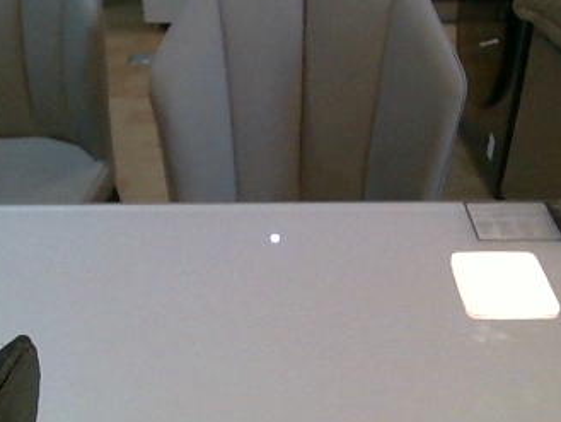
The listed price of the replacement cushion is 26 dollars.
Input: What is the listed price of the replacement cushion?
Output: The listed price of the replacement cushion is 26 dollars.
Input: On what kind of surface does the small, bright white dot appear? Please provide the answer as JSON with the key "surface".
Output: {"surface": "smooth light grey tabletop"}
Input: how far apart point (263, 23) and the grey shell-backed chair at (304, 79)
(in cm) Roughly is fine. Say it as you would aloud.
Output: eleven centimetres
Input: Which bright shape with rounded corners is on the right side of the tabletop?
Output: A white square
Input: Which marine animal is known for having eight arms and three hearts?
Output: The octopus
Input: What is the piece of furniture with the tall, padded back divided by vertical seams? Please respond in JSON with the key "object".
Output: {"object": "chair"}
